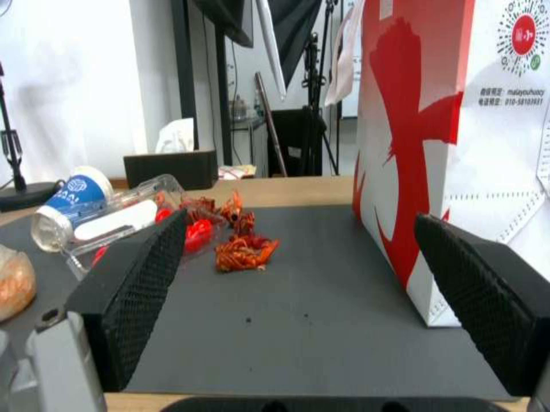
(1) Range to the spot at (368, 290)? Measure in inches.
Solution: Around 12.7 inches
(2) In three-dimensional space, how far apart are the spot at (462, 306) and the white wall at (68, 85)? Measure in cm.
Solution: Around 102.8 centimeters
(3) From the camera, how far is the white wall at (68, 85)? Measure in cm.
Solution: Around 80.6 centimeters
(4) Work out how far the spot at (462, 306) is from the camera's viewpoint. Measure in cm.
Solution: Around 9.4 centimeters
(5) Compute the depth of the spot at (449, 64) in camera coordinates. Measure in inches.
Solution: Around 8.5 inches
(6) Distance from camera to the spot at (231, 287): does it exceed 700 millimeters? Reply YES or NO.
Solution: NO
